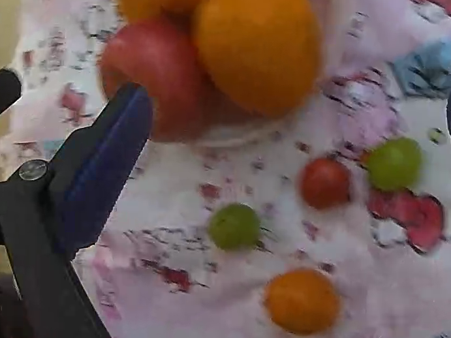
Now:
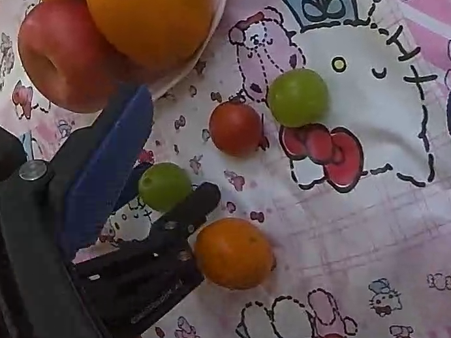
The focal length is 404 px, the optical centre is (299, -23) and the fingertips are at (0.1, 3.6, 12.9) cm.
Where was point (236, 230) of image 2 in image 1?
[306, 279]
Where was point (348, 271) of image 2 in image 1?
[411, 326]
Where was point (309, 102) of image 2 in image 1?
[406, 170]
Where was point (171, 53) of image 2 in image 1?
[272, 101]
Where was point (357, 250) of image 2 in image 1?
[423, 307]
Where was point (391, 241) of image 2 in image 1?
out of view
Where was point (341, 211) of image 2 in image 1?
[414, 270]
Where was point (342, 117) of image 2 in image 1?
[431, 185]
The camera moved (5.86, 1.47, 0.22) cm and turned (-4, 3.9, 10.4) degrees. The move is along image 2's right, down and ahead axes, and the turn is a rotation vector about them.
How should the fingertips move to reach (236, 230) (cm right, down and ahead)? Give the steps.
In image 1: (306, 279)
Lens distortion: too large to triangulate
Estimated depth ≈ 18.8 cm
Right of the camera ≈ -3.4 cm
Down from the camera ≈ 14.0 cm
Offset = (right, down, depth) - fingertips = (-3.4, 14.0, 18.8) - (0.1, 3.6, 12.9) = (-3.5, 10.4, 5.9) cm
Between the fingers? no
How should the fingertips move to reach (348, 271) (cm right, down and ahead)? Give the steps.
In image 1: (411, 326)
Lens distortion: too large to triangulate
Estimated depth ≈ 17.0 cm
Right of the camera ≈ 2.6 cm
Down from the camera ≈ 15.6 cm
Offset = (right, down, depth) - fingertips = (2.6, 15.6, 17.0) - (0.1, 3.6, 12.9) = (2.5, 12.0, 4.1) cm
Between the fingers? no
